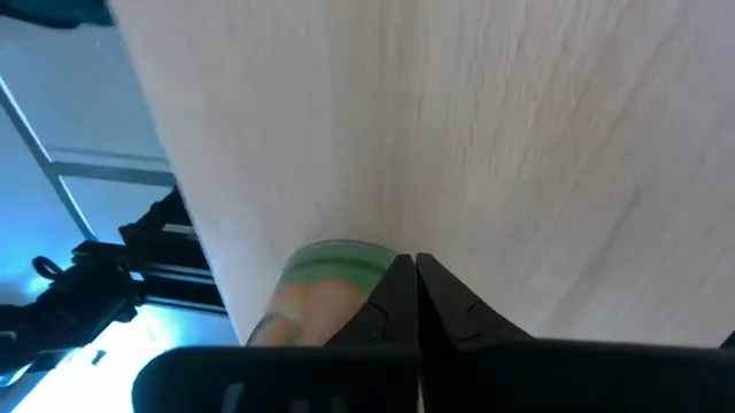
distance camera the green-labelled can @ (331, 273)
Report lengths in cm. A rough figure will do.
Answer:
Maybe 12 centimetres.
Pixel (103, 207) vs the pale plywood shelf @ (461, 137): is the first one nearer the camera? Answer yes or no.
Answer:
No
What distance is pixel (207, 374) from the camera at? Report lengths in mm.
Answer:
I'd say 34 millimetres.
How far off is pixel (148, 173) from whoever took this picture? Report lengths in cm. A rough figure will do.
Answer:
Close to 134 centimetres.
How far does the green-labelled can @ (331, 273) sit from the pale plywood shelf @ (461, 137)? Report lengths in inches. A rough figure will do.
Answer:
2 inches or so.
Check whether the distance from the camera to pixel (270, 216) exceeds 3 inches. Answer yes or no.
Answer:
Yes
